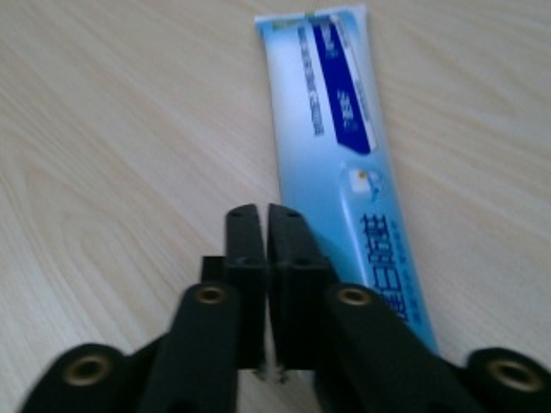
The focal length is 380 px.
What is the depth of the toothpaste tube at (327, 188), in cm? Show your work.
True size ≈ 4.2 cm
Endpoints: (283, 198), (391, 175)
Size in the image = √((391 − 283)² + (198 − 175)²) = 110 px
Distance = focal length × true size / size in the image = 380 × 4.2 / 110 = 14.5 cm
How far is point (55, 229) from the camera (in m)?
0.166
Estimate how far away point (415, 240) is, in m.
0.142
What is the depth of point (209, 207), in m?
0.161
